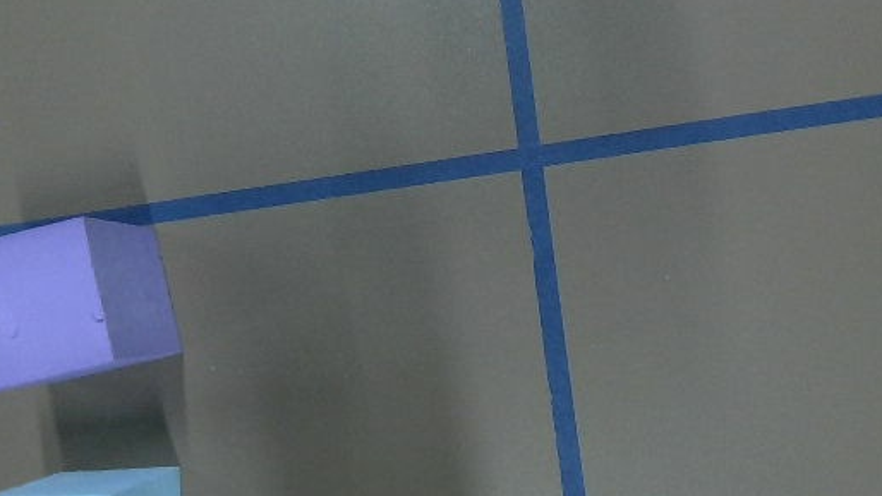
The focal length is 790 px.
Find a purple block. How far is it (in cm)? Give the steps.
Position in the image: (64, 299)
Endpoints: (46, 226), (78, 374)
Size in pixels = √((78 - 46)² + (374 - 226)²) = 151 px
Physical size ≈ 6.1 cm
Distance from the camera = focal length · physical size / size in pixels = 790 · 6.1 / 151 = 31.9 cm
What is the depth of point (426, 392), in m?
0.366
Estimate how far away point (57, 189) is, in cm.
38.0
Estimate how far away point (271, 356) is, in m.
0.372
